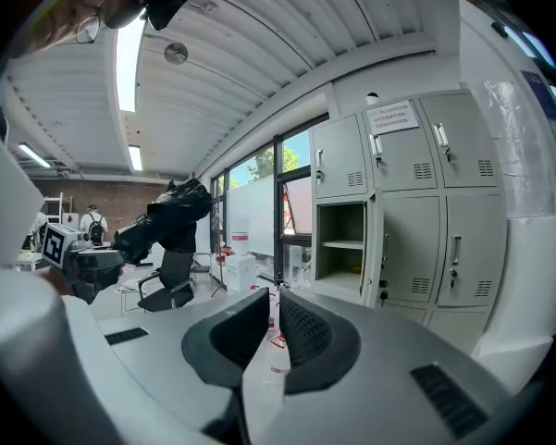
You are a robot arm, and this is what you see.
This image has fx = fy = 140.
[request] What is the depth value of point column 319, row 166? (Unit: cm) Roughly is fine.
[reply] About 75cm from the camera.
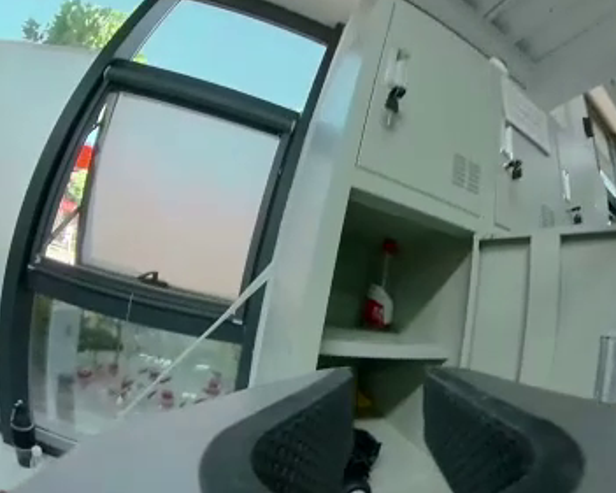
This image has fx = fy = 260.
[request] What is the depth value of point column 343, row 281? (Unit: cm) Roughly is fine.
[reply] About 76cm from the camera.
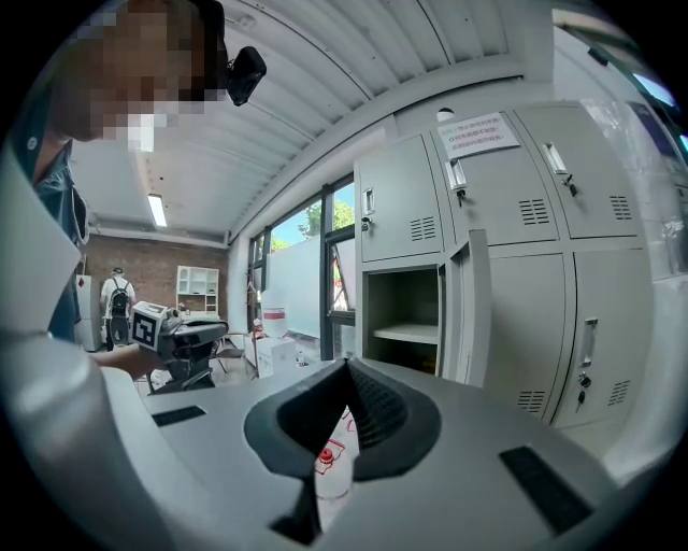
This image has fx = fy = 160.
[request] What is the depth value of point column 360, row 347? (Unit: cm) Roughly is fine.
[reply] About 54cm from the camera.
